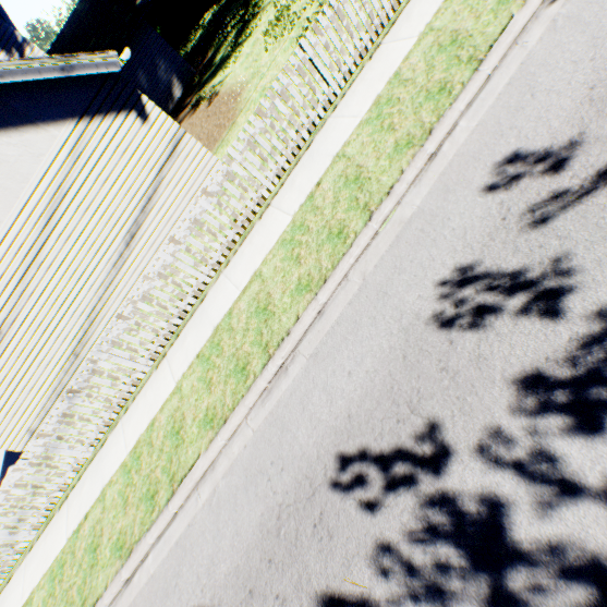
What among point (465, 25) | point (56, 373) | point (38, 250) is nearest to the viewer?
point (465, 25)

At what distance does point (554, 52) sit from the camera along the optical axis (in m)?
4.41

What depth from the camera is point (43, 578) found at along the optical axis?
23.5ft

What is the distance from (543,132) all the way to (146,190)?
28.7 ft

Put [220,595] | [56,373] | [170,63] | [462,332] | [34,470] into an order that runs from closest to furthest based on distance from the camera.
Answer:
1. [462,332]
2. [220,595]
3. [34,470]
4. [56,373]
5. [170,63]

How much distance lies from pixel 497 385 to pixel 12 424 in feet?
40.7

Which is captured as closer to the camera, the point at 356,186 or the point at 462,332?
the point at 462,332

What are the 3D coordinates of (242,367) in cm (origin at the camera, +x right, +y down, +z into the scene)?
(-99, 107, 574)

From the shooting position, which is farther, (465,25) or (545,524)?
(465,25)

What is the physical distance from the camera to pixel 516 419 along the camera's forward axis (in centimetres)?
291

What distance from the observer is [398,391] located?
3.79 m

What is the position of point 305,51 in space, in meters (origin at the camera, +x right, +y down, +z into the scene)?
(0.07, -4.96, 7.13)

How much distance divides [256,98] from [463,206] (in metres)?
9.87

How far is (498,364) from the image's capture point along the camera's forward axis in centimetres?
321

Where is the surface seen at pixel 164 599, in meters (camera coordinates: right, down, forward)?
(-1.94, 4.15, 4.80)

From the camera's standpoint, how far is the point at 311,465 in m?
4.13

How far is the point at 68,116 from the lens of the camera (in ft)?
26.7

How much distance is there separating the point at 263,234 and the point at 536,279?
513 cm

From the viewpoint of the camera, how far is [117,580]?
217 inches

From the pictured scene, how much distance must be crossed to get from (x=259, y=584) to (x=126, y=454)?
4401 millimetres

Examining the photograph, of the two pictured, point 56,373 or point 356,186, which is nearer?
point 356,186

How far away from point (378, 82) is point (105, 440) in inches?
375

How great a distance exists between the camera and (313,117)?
25.3ft
